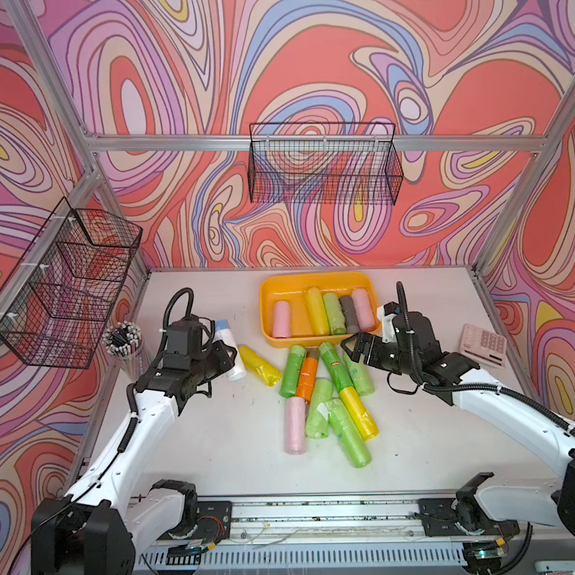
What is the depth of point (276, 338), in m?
0.98
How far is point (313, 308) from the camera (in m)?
1.07
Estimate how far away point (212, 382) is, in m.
0.75
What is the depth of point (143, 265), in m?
1.22
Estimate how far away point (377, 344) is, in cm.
73.2
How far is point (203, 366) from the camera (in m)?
0.68
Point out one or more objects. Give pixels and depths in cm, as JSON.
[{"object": "orange trash bag roll", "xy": [304, 389], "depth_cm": 91.9}, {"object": "large green trash bag roll", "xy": [353, 445], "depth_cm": 81.4}, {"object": "green roll beside orange", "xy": [293, 367], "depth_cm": 94.8}, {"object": "pink trash bag roll", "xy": [295, 408], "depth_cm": 86.8}]
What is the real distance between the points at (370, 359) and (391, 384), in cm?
6.5
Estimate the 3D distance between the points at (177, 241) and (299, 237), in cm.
40.5
